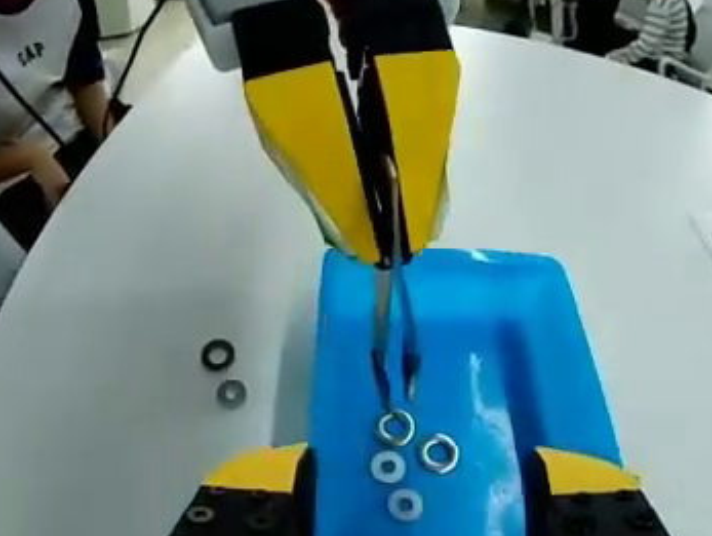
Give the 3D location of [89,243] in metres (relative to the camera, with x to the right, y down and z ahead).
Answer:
(-0.196, -0.016, 0.273)

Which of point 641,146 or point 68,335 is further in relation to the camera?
point 641,146

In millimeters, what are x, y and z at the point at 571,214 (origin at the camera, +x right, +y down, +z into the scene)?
(173, -43, 318)

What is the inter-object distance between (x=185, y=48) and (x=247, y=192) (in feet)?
8.609

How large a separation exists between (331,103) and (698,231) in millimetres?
399

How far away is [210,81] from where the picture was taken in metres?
0.440

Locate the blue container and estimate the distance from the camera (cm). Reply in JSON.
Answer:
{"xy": [557, 370], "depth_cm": 19.3}

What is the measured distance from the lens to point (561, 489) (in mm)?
80

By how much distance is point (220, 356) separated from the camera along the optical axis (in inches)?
8.84

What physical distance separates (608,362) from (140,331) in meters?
0.280

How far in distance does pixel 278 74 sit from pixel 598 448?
17.9 centimetres

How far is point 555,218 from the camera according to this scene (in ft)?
1.026

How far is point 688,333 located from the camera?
24.0 centimetres

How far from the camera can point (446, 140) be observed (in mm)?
93

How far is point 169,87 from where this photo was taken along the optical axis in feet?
1.418

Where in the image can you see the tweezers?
[382, 317]

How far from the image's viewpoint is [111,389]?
0.676 feet

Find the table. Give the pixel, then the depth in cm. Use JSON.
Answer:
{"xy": [692, 370], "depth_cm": 22.1}

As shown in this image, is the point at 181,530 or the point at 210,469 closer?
the point at 181,530

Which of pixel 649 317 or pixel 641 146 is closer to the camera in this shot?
pixel 649 317
